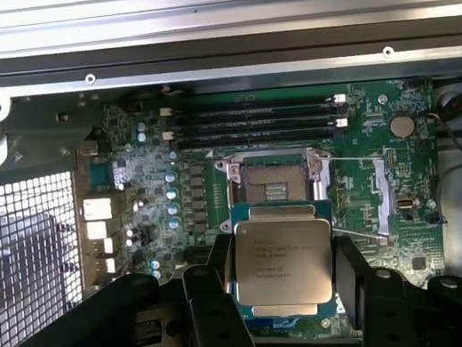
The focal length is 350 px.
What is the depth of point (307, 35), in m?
0.16
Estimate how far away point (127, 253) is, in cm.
31.7
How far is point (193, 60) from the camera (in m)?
0.16
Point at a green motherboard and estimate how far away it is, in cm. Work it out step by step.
Location: (370, 129)
Edge pixels: (124, 195), (436, 181)
Size in pixels = √((436 − 124)² + (195 − 181)²) = 312 px
Actual size ≈ 28.0 cm
Depth = focal length × actual size / size in pixels = 350 × 28.0 / 312 = 31.4 cm
